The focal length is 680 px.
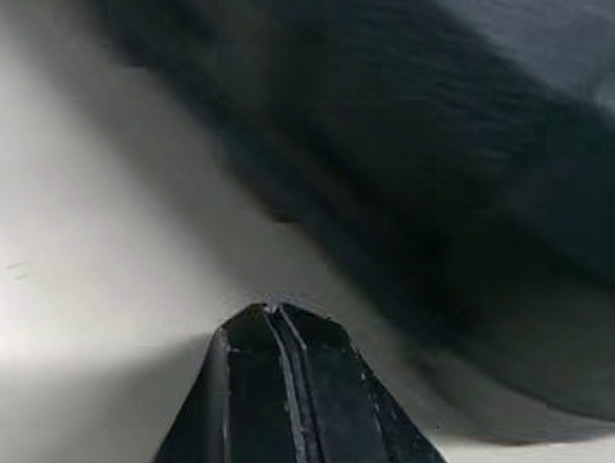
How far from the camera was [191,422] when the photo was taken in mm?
68

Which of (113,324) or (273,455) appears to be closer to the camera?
(273,455)

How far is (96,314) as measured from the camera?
0.321 feet

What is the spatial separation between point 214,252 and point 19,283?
30 mm

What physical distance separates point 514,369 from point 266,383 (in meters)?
0.028

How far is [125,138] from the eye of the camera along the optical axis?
0.110m

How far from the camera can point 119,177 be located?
0.107m

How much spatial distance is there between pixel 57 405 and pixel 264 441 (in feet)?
0.136

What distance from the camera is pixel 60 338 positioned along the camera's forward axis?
3.76 inches

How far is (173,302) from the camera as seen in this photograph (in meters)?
0.099

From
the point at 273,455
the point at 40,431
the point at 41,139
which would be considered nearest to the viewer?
the point at 273,455

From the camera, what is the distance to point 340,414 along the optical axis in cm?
6.8

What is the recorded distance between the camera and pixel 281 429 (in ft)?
0.215

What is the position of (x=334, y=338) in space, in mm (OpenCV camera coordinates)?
(3, 12, 77)

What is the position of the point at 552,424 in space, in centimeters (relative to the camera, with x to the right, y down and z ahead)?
(2.9, 2.3, 8.3)

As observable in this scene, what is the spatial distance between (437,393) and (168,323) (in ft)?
0.128

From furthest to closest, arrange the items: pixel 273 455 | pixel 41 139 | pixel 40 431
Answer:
1. pixel 41 139
2. pixel 40 431
3. pixel 273 455

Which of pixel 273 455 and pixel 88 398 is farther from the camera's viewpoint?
pixel 88 398

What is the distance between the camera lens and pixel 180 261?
0.102 metres

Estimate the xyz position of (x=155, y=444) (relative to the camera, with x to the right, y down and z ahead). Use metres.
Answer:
(-0.021, 0.029, 0.089)

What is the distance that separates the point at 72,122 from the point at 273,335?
0.188 feet

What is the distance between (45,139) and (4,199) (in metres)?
0.013
